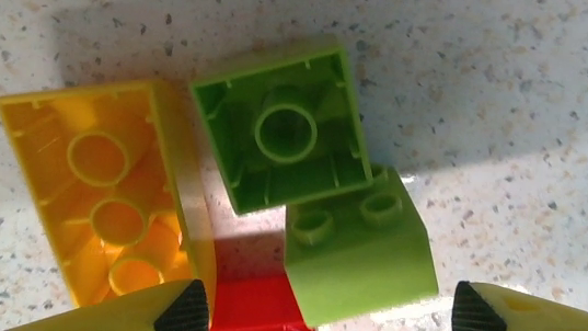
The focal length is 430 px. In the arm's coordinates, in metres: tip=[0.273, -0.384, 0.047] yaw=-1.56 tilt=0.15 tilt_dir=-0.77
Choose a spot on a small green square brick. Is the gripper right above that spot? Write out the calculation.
Small green square brick: pixel (359, 259)
Going straight down, the gripper lands at: (329, 298)
Gap right in the image ≈ 0.006 m
Gap up in the image ≈ 0.010 m
Image right, in the arm's axes = (cos(yaw), sin(yaw)) = (cos(-1.56), sin(-1.56)) = (0.011, -1.000)
Image up, in the arm's axes = (-sin(yaw), cos(yaw)) = (1.000, 0.011)
Move = gap right × image right + gap up × image up = 0.006 × (0.011, -1.000) + 0.010 × (1.000, 0.011) = (0.010, -0.006) m
Goal = tip + move = (0.273, -0.384) + (0.010, -0.006) = (0.283, -0.390) m
Distance to move = √(0.010² + (-0.006)²) = 0.012 m
Lined up (within 0.02 m)? 0.012 < 0.02, so yes
